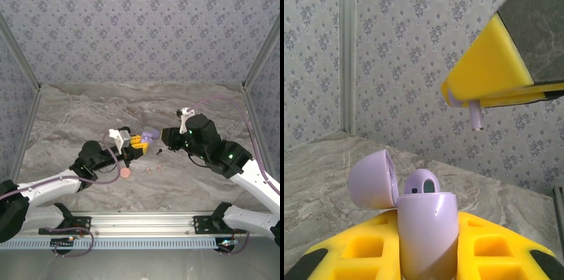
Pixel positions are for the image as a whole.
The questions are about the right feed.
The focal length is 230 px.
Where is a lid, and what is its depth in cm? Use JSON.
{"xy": [372, 180], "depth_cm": 8.0}
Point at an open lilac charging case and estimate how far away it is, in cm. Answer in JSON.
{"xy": [427, 230], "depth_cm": 6.3}
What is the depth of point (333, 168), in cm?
59.3
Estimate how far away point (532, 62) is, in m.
0.092
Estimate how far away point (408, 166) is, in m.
0.655
